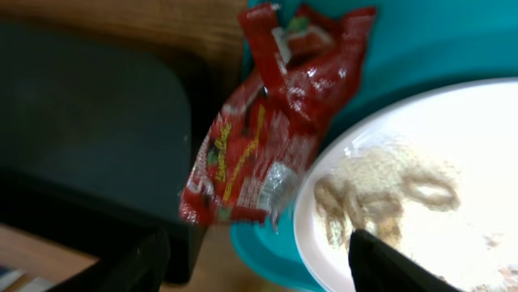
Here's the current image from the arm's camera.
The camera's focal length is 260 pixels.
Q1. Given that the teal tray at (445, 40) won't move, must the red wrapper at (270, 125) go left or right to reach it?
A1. Right

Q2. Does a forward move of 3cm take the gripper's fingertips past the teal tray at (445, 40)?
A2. No

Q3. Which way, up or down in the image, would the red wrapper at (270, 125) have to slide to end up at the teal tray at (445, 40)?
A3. Up

